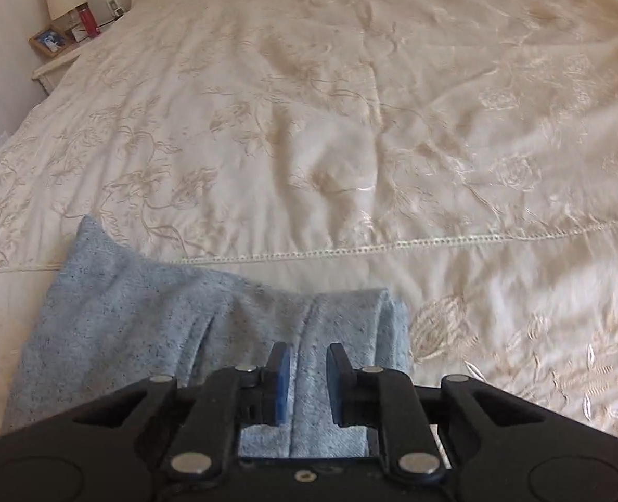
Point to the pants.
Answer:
[140, 322]

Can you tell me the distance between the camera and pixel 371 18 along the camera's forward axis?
1.985ft

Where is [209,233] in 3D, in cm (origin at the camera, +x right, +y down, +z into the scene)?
(-9.3, -1.7, 35.6)

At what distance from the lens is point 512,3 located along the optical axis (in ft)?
1.941

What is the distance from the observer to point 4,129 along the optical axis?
1.367m

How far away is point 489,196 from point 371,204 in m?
0.107

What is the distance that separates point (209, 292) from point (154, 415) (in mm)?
207

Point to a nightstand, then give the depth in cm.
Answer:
(57, 71), 150.2 cm

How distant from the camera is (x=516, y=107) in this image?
38.4 centimetres

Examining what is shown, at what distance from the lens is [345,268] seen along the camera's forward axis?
0.981ft

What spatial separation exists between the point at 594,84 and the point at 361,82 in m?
0.327

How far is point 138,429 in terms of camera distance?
63 millimetres

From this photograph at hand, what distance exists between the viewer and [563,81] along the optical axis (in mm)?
398

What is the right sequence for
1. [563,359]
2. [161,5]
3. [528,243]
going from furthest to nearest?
[161,5], [528,243], [563,359]

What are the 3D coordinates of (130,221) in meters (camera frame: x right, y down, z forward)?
(-0.195, -0.033, 0.392)

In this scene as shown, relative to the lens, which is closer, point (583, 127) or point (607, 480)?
point (607, 480)

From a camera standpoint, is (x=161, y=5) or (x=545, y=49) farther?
(x=161, y=5)

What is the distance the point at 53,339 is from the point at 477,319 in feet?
1.135

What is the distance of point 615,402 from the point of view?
0.607 feet
